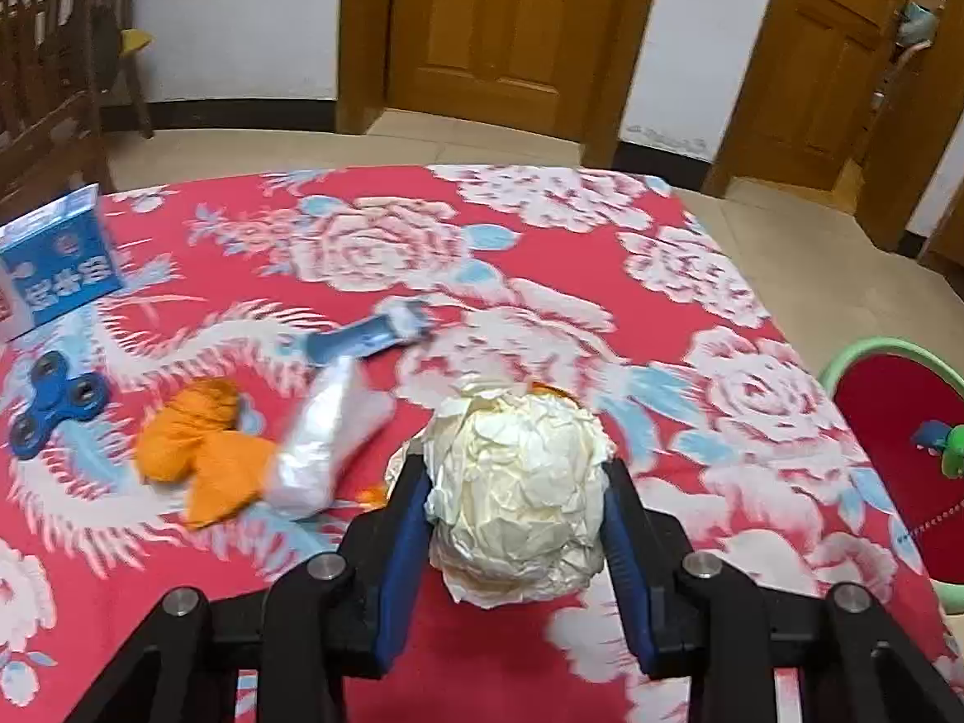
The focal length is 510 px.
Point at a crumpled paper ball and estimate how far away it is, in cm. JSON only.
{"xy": [518, 497], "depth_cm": 9.3}
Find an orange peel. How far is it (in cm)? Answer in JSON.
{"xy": [205, 454], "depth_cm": 17.8}
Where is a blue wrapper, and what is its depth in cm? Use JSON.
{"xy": [370, 335], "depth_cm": 24.8}
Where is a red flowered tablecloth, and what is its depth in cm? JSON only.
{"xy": [692, 372], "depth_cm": 27.8}
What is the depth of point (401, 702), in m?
0.143
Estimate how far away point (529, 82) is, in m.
1.709
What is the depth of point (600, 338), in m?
0.284
